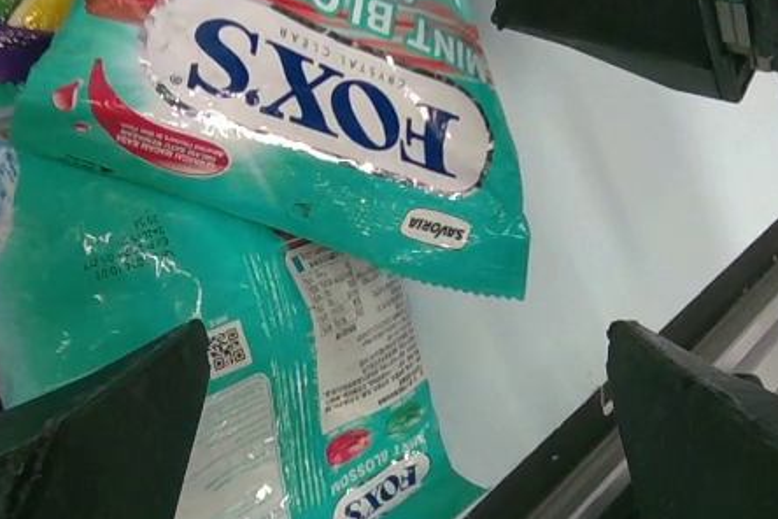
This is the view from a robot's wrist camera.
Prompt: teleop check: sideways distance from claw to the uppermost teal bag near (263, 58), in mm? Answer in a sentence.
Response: Laterally, the uppermost teal bag near (263, 58) lies away from the gripper tips by 34mm to the left.

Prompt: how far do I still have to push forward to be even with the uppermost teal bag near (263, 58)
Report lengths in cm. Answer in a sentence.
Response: The axial distance from the jaws to the uppermost teal bag near (263, 58) is 6.0cm.

